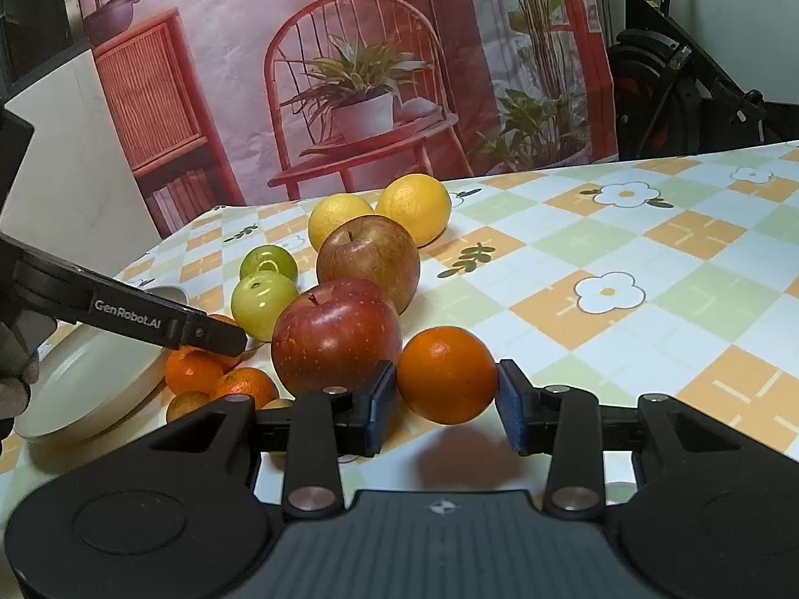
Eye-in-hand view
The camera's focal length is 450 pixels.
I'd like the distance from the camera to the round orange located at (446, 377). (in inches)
about 5.1 in
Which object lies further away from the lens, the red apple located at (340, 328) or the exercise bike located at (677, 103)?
the exercise bike
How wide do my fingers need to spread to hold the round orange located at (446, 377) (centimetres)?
about 3.2 cm
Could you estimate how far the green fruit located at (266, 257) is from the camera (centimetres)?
about 31.2 cm
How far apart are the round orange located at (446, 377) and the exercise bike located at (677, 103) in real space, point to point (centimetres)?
about 125.7 cm
